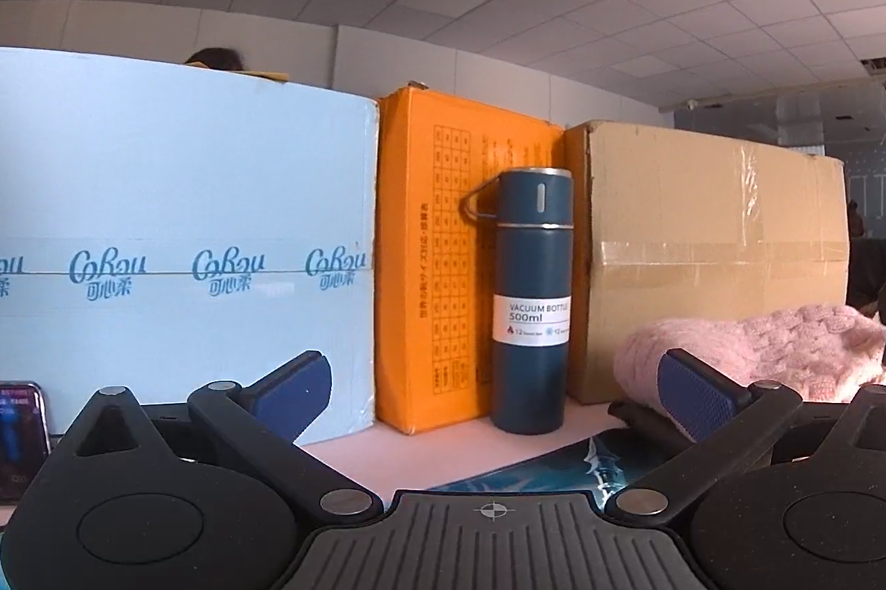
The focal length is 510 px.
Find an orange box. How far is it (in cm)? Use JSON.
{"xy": [440, 267], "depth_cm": 40.8}
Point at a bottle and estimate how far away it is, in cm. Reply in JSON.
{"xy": [535, 301], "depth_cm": 39.5}
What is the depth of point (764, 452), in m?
0.073
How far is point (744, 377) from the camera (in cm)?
30.5
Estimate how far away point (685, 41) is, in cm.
395.3
